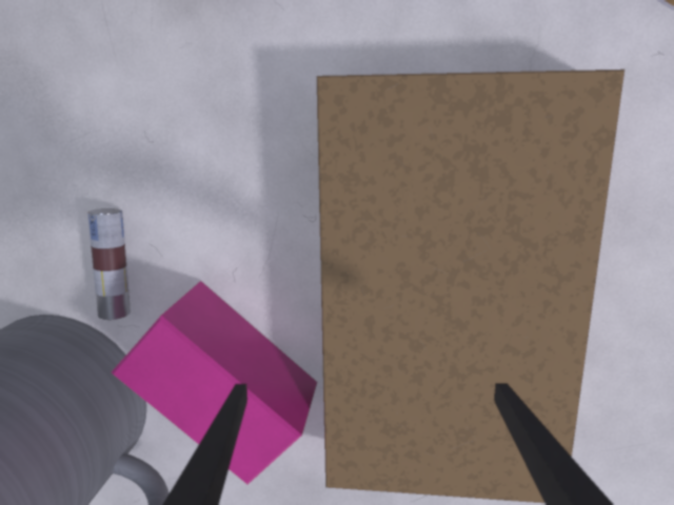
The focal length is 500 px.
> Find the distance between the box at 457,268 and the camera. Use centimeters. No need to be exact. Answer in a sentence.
In camera coordinates, the box at 457,268 has a depth of 18 cm.
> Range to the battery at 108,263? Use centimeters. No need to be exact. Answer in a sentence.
From the viewpoint of this photo, the battery at 108,263 is 22 cm away.
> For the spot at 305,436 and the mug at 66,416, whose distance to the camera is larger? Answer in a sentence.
Comparing the mug at 66,416 and the spot at 305,436, the more distant object is the spot at 305,436.
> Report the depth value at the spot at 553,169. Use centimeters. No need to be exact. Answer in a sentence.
From the lens, the spot at 553,169 is about 17 cm away.
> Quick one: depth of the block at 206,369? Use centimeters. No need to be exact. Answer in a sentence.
Relative to the camera, the block at 206,369 sits at a depth of 20 cm.
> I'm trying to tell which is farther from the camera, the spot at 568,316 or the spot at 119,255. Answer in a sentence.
Between the spot at 119,255 and the spot at 568,316, the one that lies farther from the camera is the spot at 119,255.
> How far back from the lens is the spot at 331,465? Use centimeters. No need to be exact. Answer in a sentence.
Relative to the camera, the spot at 331,465 sits at a depth of 21 cm.
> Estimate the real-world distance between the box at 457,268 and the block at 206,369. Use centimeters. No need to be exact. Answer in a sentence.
As the crow flies, the box at 457,268 to the block at 206,369 is 10 cm.
